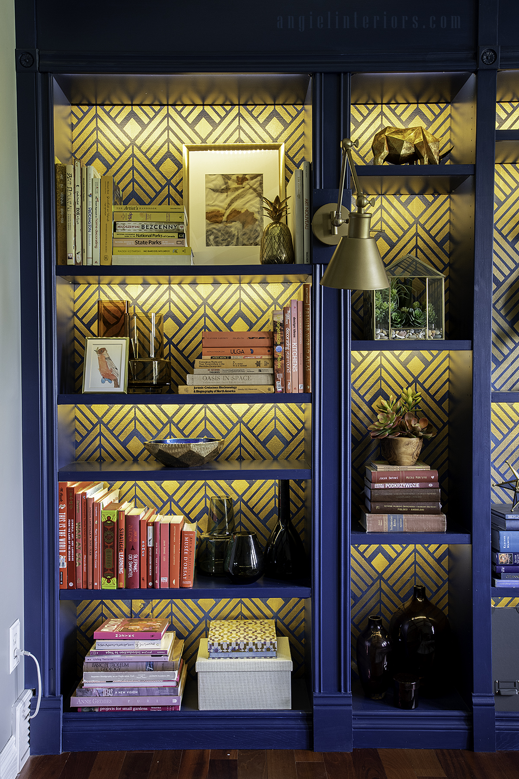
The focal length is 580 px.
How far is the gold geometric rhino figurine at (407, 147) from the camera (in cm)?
207.2
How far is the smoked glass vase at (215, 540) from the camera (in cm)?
217.0
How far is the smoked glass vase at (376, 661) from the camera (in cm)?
206.1
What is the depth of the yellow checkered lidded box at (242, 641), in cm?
206.4
